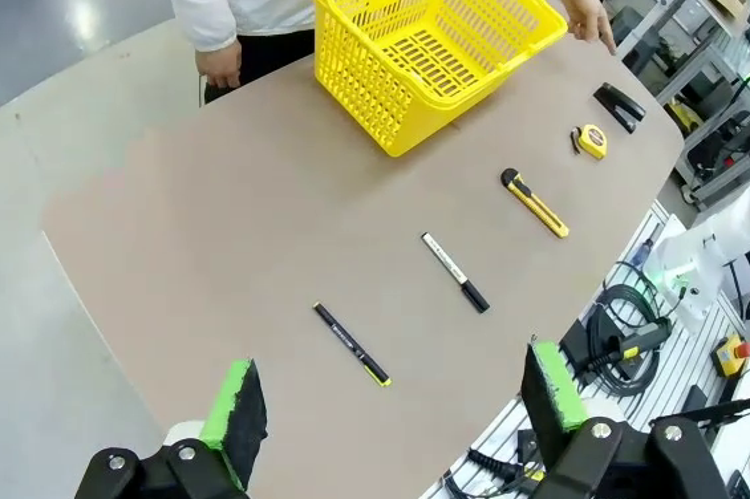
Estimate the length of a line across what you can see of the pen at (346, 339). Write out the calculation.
Physical span ≈ 13.6 cm
Edge pixels: (314, 304), (388, 384)
Apparent span = √((388 − 314)² + (384 − 304)²) = 109 px
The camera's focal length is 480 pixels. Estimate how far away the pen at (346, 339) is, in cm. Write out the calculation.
Distance from the camera = focal length × physical span ÷ apparent span = 480 × 13.6 ÷ 109 = 59.9 cm
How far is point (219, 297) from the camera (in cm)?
56.5
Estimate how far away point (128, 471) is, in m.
0.103
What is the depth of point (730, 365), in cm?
88.1
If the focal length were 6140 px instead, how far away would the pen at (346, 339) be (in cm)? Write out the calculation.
Distance from the camera = focal length × physical span ÷ apparent span = 6140 × 13.6 ÷ 109 = 766.1 cm
